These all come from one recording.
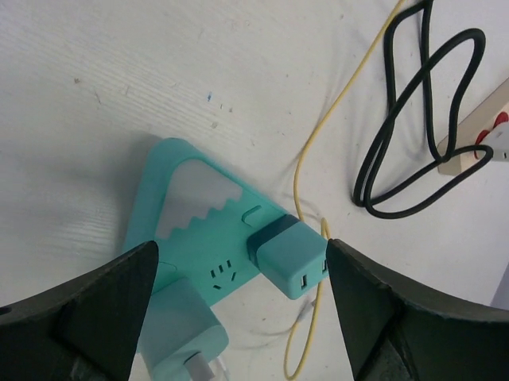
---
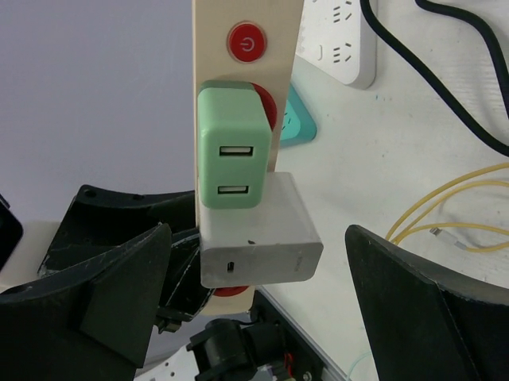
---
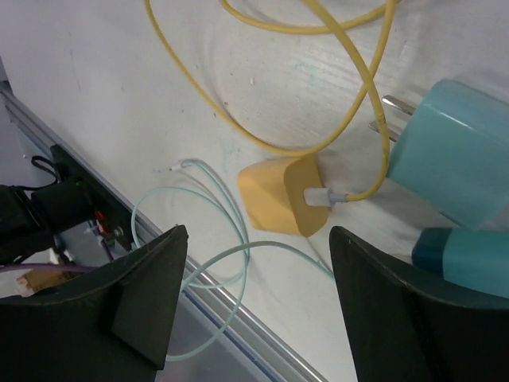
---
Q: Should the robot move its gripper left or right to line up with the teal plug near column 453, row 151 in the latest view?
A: Right.
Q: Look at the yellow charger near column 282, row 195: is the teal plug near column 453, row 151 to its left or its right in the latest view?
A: Right.
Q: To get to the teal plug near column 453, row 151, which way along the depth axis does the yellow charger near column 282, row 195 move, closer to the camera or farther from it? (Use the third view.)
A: Closer.
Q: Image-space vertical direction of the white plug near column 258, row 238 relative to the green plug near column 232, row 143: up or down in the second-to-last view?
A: Down.
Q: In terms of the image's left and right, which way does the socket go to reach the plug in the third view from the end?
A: Left.
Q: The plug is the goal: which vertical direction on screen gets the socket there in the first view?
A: Down.
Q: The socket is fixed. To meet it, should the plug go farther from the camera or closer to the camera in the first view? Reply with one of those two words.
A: Farther.
